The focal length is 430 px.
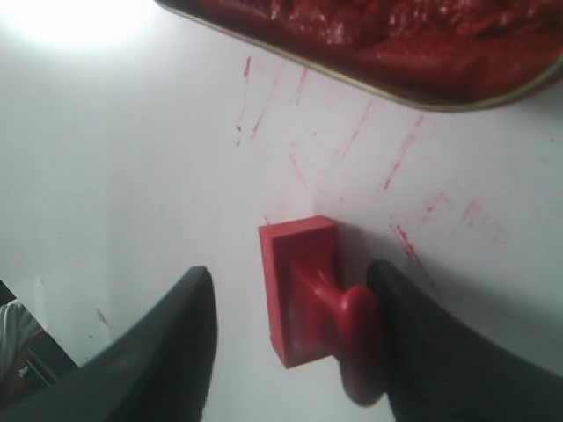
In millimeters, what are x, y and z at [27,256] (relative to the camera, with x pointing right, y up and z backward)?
(-191, -49, -330)

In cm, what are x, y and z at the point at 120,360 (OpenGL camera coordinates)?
(-2.7, -2.8, -7.3)

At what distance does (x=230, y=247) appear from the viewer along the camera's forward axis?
175 millimetres

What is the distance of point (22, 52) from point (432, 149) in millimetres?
269

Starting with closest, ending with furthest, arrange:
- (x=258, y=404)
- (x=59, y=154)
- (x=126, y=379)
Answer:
(x=126, y=379) < (x=258, y=404) < (x=59, y=154)

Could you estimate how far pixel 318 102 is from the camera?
13.5 centimetres

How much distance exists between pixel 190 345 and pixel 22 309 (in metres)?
0.32

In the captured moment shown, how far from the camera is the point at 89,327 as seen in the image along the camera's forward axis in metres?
0.28

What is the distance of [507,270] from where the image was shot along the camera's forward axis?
108 mm

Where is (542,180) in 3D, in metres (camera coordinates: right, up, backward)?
(0.059, 0.002, -0.100)

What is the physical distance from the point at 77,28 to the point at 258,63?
0.415 feet

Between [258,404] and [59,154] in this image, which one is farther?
[59,154]

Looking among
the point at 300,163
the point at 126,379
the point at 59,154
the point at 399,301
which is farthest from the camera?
the point at 59,154

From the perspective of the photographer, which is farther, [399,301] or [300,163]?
[300,163]

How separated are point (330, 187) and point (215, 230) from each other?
6.2 centimetres

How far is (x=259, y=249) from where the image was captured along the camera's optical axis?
16.4cm

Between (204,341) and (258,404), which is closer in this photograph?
(204,341)

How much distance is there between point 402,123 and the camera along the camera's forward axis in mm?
119

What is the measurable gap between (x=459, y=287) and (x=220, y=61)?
110mm

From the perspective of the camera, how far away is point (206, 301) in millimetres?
112

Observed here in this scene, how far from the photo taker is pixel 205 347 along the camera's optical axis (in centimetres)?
11.1

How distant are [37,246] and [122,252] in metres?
0.12

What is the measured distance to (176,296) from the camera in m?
0.10
